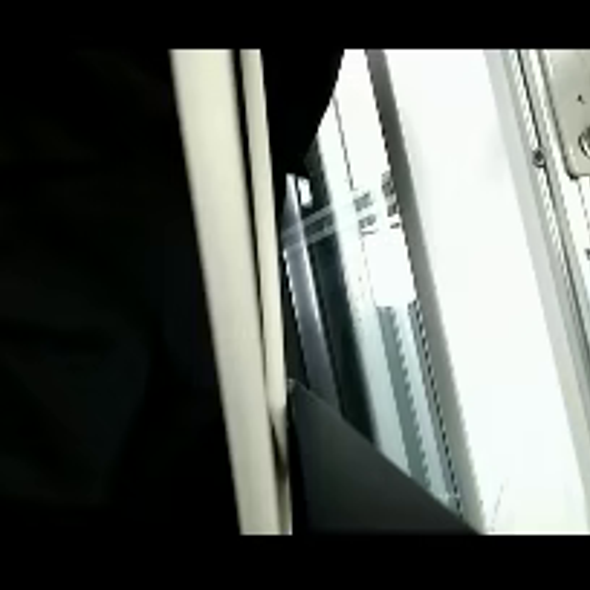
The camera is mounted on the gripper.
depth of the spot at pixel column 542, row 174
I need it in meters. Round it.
0.37
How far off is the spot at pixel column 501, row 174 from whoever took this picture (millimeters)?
361
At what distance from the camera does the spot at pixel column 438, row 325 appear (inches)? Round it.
13
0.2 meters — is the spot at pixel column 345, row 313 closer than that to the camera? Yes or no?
no
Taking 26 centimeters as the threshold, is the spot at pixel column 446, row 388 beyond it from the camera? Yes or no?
yes
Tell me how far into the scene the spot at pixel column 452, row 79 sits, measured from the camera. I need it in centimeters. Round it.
36
